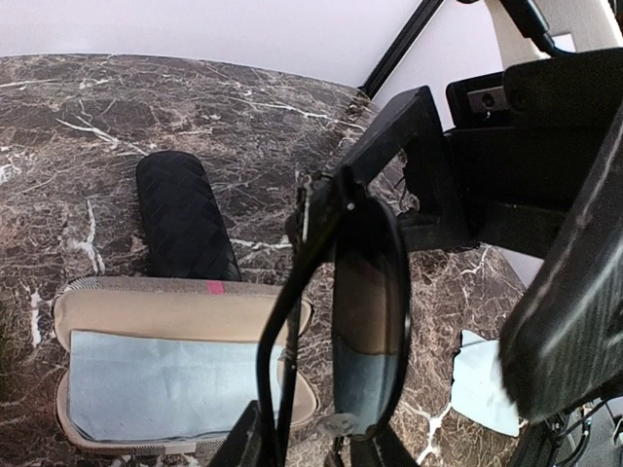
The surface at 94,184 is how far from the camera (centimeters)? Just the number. 25.1
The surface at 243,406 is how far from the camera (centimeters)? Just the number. 18.9
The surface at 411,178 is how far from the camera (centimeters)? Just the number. 12.8
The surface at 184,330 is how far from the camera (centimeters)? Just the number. 18.8
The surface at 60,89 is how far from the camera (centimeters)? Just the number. 29.6
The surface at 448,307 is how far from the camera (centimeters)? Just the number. 37.5
